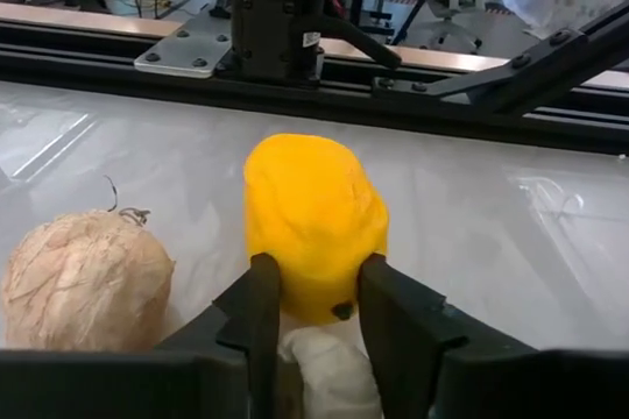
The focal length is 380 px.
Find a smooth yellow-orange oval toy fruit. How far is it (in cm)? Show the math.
Pixel: (317, 214)
Opposite edges: (246, 229), (387, 226)
Apparent size = sqrt((387 - 246)**2 + (229 - 226)**2) = 141 px
Real size ~ 3.9 cm
Distance from the camera = focal length * real size / apparent size = 380 * 3.9 / 141 = 10.5 cm
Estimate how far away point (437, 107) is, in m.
0.222
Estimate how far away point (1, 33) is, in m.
0.282
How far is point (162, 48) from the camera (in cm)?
24.9
